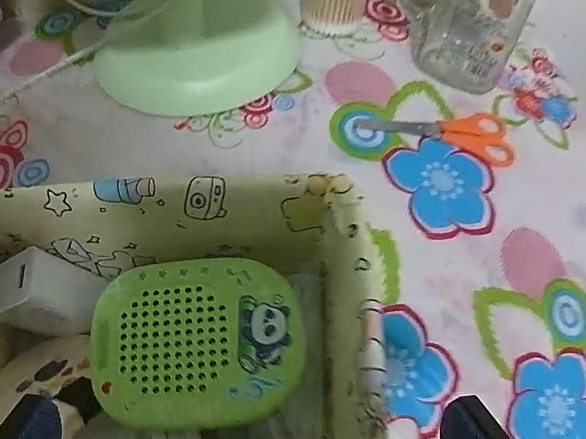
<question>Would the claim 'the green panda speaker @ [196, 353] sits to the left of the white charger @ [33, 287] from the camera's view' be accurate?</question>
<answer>no</answer>
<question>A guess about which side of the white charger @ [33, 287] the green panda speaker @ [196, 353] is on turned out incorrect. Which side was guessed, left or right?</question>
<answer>left</answer>
